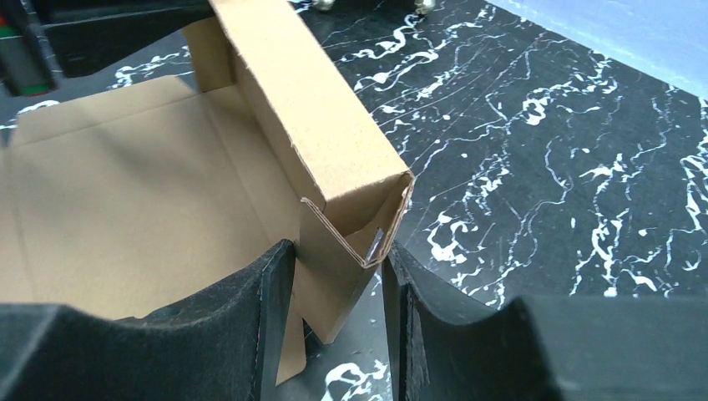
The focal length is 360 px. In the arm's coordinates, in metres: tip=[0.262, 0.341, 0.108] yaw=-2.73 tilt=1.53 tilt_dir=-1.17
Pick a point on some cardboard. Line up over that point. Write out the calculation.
Cardboard: pixel (163, 177)
Going straight down, the gripper lands at: (335, 247)
Gap right in the image ≈ -0.122 m
Gap up in the image ≈ 0.098 m
Image right, in the arm's axes = (cos(yaw), sin(yaw)) = (cos(-2.73), sin(-2.73)) = (-0.916, -0.400)
Image up, in the arm's axes = (-sin(yaw), cos(yaw)) = (0.400, -0.916)
Move = gap right * image right + gap up * image up = -0.122 * (-0.916, -0.400) + 0.098 * (0.400, -0.916) = (0.151, -0.041) m
Target = tip + move = (0.262, 0.341) + (0.151, -0.041) = (0.413, 0.300) m
Distance to move = sqrt(0.151^2 + (-0.041)^2) = 0.156 m
Already lined up (within 0.02 m)? 0.156 >= 0.02, so no
